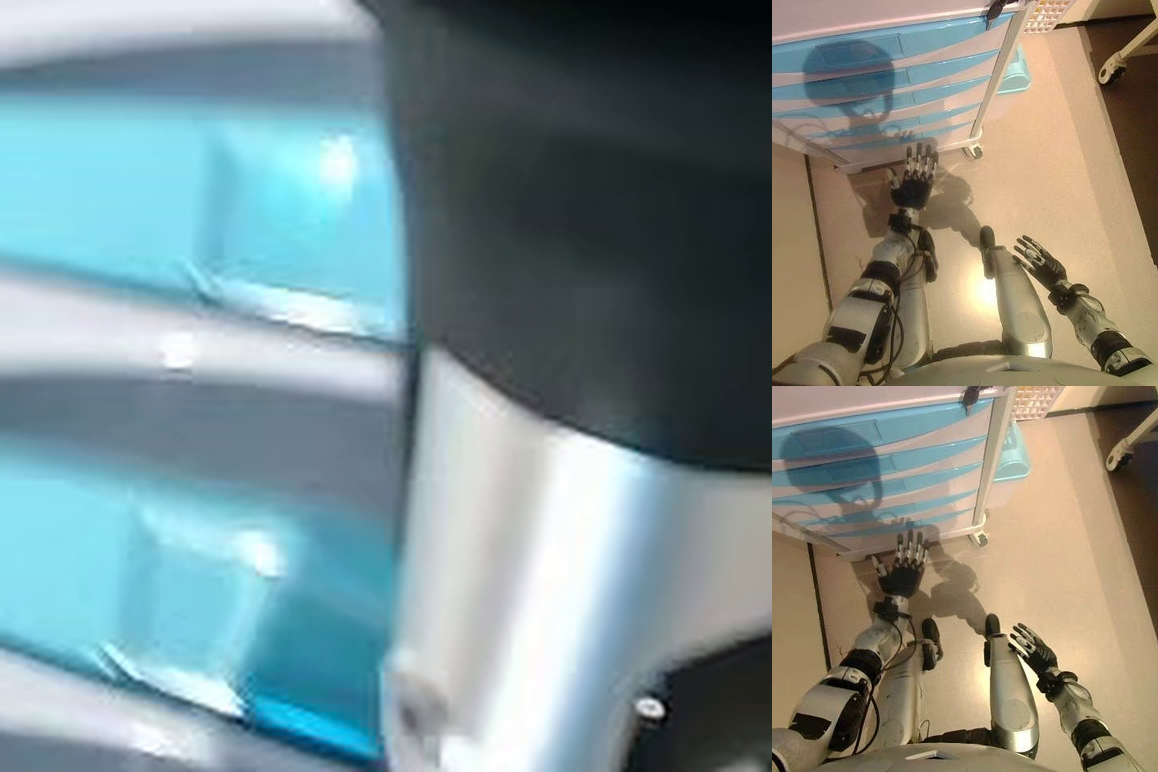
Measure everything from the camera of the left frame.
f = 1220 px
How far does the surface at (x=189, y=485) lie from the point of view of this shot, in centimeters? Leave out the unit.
20.6
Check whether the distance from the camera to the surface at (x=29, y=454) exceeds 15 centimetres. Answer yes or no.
Yes.
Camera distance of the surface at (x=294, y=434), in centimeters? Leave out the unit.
20.4
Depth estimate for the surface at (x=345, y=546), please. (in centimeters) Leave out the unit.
20.0
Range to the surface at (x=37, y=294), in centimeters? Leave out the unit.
21.6
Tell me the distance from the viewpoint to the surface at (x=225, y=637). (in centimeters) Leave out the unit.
20.2
